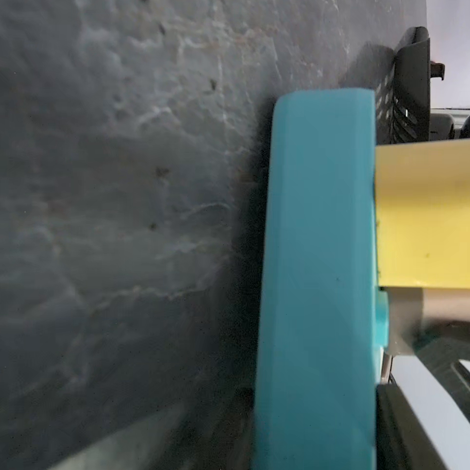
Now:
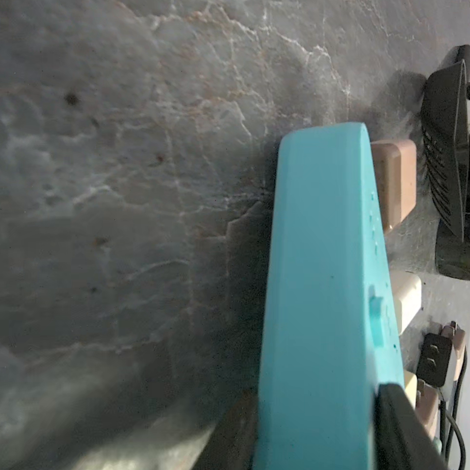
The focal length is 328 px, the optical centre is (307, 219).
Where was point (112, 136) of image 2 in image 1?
[175, 50]
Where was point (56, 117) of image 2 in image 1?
[127, 13]
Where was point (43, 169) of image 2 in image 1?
[113, 75]
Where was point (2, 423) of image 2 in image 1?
[68, 375]
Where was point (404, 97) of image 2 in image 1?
[381, 67]
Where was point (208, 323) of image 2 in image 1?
[241, 273]
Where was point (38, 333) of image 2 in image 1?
[103, 272]
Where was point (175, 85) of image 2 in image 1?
[228, 5]
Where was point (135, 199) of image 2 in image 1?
[190, 128]
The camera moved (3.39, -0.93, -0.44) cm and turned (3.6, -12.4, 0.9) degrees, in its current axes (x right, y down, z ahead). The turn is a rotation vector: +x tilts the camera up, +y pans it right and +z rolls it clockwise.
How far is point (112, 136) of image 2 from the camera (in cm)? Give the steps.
Same point in image 1: (175, 50)
Lens distortion: small, but non-square pixels can throw off triangulation
Depth by eye ≈ 7.8 cm
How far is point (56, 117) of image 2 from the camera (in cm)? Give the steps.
Same point in image 1: (127, 13)
Lens distortion: small, but non-square pixels can throw off triangulation
Depth by eye ≈ 6.8 cm
